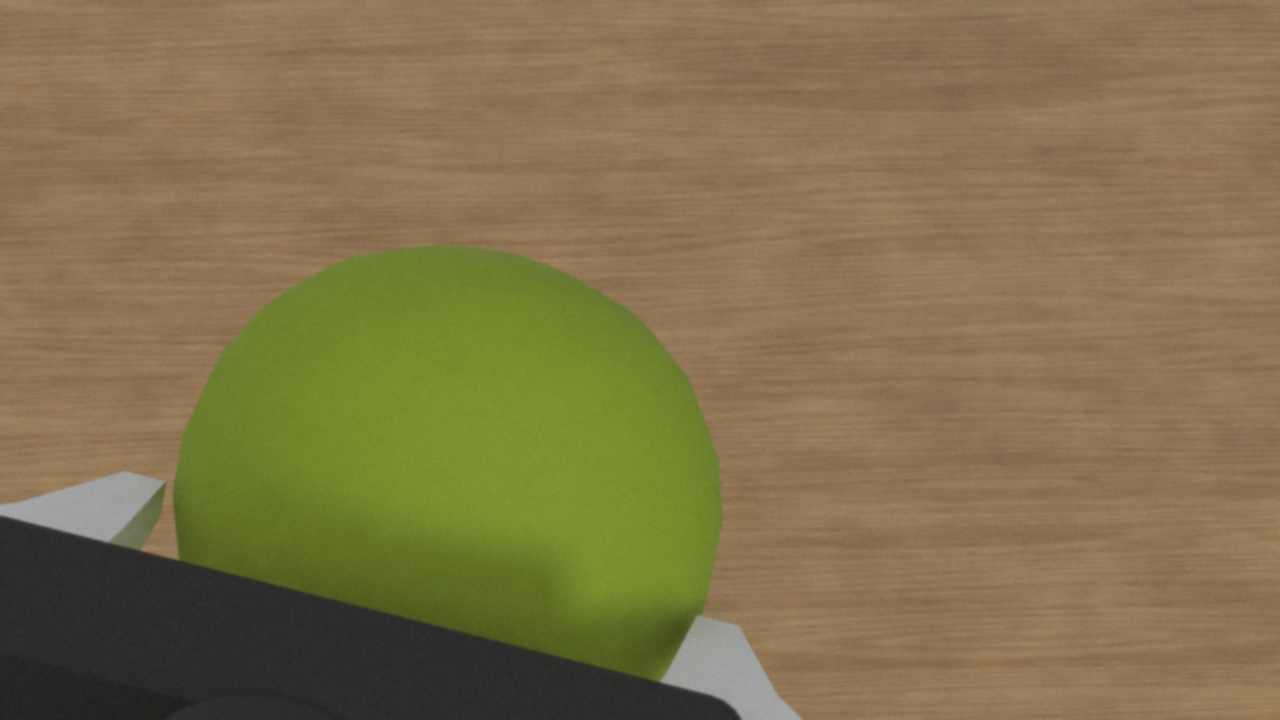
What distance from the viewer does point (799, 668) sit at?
8.476 ft

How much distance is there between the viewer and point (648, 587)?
0.812m

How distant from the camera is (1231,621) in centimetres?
261.6

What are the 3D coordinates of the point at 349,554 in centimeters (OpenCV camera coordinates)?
(-4.0, 2.7, 80.0)

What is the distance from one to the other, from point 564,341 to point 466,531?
0.033m

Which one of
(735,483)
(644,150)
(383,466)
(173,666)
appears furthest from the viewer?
(644,150)

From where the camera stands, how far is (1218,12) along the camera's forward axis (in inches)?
120.17

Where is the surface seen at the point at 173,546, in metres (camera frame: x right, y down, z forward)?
(-0.216, 0.086, 2.653)

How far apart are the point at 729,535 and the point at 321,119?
0.410 metres

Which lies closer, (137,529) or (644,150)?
(137,529)

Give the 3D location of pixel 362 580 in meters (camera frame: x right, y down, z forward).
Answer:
(-0.039, 0.031, 0.800)

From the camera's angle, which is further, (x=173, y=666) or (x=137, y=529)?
(x=137, y=529)

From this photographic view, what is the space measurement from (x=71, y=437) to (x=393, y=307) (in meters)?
1.924

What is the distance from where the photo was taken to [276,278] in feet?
9.300

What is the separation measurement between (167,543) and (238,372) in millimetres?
1844

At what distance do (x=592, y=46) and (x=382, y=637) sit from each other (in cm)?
226.6

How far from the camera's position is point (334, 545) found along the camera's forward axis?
801 millimetres

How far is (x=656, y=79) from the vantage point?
9.811 feet

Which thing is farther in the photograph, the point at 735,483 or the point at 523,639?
the point at 735,483

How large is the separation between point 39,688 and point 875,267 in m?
2.119

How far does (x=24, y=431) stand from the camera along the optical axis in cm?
272.6

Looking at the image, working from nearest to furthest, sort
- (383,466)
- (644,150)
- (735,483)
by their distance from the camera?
(383,466), (735,483), (644,150)

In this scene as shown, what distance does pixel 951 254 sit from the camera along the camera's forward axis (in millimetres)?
2860
